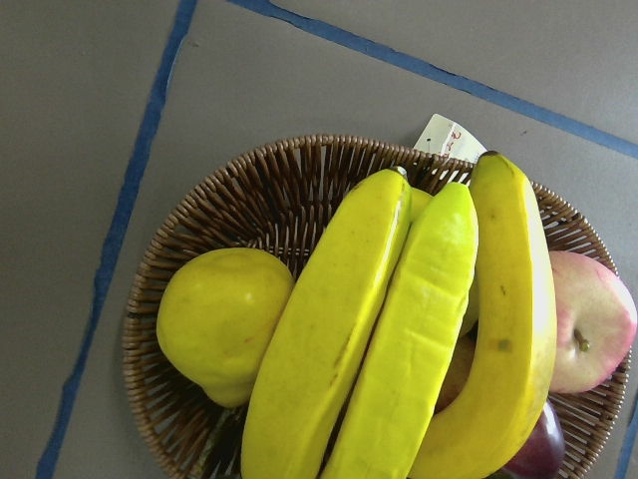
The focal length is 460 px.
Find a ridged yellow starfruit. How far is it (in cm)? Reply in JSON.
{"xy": [409, 330], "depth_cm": 19.7}
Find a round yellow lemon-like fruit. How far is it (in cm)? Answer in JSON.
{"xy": [214, 320], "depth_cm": 20.8}
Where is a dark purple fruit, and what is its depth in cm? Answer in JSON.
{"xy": [543, 455], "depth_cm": 26.7}
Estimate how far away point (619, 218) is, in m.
0.349
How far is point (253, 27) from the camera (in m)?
0.288
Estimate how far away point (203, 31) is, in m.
0.282
